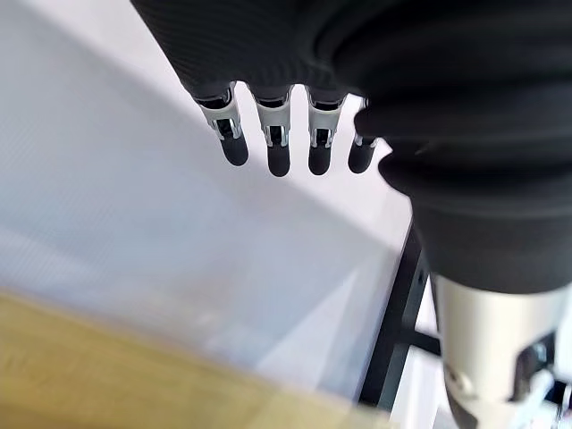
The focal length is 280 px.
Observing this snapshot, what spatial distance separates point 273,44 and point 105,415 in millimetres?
162

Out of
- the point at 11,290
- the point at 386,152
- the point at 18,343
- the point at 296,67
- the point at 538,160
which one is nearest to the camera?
the point at 538,160

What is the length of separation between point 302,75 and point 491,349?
90 millimetres

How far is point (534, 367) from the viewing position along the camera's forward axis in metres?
0.08

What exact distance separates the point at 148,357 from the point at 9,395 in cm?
5.3

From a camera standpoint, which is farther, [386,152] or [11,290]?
[386,152]

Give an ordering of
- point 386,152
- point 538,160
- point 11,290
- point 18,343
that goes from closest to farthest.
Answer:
1. point 538,160
2. point 18,343
3. point 11,290
4. point 386,152

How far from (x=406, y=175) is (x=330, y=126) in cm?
9.9

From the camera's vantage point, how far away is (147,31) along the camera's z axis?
0.20 m

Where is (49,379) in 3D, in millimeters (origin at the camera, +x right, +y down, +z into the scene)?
(-105, 65, 121)

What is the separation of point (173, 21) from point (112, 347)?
14.1cm

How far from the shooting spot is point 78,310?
18.2cm

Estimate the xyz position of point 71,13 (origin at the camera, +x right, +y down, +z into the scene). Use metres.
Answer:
(-0.142, -0.140, 0.178)

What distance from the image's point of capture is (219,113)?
12.8 cm

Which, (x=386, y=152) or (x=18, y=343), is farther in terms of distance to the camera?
(x=386, y=152)

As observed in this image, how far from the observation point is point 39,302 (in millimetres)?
173

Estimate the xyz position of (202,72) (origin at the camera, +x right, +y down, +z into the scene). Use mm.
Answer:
(-25, -44, 78)

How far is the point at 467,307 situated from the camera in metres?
0.07

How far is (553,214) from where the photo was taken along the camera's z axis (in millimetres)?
50

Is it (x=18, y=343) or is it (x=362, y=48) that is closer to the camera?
(x=362, y=48)

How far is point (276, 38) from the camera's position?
0.06m

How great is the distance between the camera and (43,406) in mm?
118
